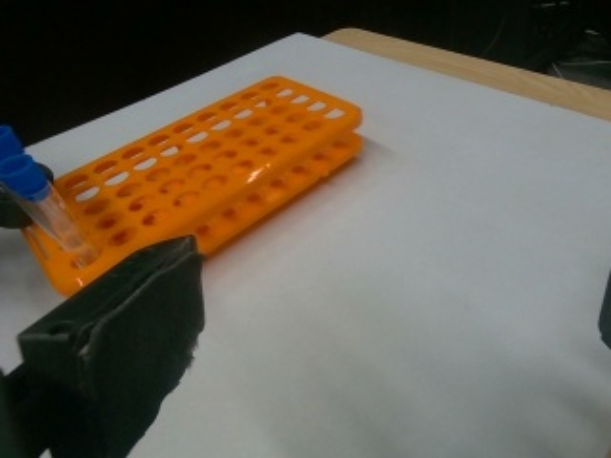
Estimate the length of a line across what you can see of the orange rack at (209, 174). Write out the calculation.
True size ~ 24.1 cm
Edges: (39, 261), (357, 108)
Size in the image = sqrt((357 - 39)**2 + (261 - 108)**2) = 353 px
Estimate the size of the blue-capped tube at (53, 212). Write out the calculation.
True size ~ 6.9 cm
Edges: (6, 159), (94, 259)
Size in the image = sqrt((94 - 6)**2 + (259 - 159)**2) = 133 px
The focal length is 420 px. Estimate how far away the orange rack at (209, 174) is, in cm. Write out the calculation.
Distance from the camera = focal length * true size / size in the image = 420 * 24.1 / 353 = 28.7 cm
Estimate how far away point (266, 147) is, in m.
0.313
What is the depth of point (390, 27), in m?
1.560
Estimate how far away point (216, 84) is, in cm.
52.1
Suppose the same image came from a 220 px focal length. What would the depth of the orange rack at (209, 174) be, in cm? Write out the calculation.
Distance from the camera = focal length * true size / size in the image = 220 * 24.1 / 353 = 15.0 cm
